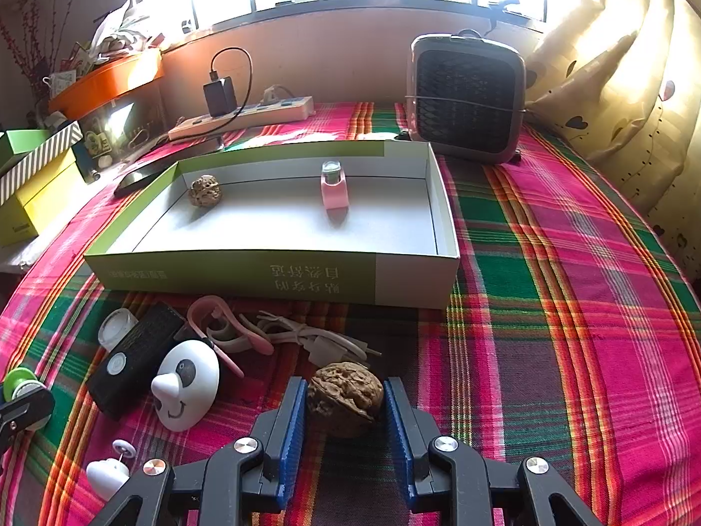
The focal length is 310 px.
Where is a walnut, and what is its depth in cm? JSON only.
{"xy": [345, 396], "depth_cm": 10.7}
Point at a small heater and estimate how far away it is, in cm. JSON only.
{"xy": [464, 80], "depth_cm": 20.8}
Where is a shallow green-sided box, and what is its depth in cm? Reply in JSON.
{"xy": [331, 249], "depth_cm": 13.2}
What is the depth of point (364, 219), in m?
0.21
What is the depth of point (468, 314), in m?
0.15
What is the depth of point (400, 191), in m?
0.23
